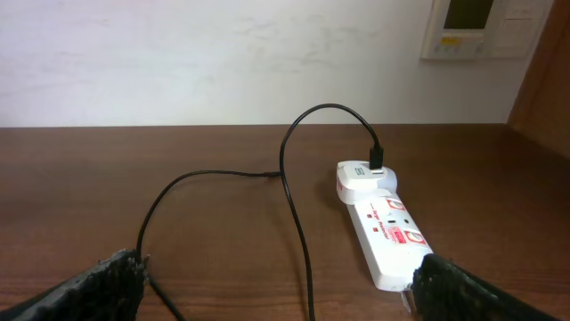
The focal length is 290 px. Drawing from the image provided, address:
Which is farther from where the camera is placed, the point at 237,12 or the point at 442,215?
the point at 237,12

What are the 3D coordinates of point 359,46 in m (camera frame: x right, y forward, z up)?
(0.148, 0.556, 0.218)

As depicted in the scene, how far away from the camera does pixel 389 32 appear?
21.54 inches

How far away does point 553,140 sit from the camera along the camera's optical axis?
555 mm

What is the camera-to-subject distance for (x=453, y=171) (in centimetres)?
47.0

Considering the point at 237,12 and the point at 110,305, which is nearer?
the point at 110,305

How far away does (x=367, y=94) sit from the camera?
60.4 cm

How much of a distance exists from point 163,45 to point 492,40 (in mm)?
629

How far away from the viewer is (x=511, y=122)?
0.647 m

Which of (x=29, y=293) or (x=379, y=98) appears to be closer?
(x=29, y=293)

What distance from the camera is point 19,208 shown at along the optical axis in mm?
374

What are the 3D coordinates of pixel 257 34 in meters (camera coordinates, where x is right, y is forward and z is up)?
(-0.046, 0.534, 0.232)

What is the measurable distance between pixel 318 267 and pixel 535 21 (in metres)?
0.634

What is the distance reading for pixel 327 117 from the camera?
24.67 inches

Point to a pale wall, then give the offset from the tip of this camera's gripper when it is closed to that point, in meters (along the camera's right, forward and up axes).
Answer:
(223, 53), offset (-0.112, 0.452, 0.235)

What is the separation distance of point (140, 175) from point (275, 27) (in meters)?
0.349

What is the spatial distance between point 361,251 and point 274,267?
0.097m

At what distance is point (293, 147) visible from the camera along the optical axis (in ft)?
1.746

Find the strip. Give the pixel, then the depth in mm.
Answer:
(387, 236), 301 mm
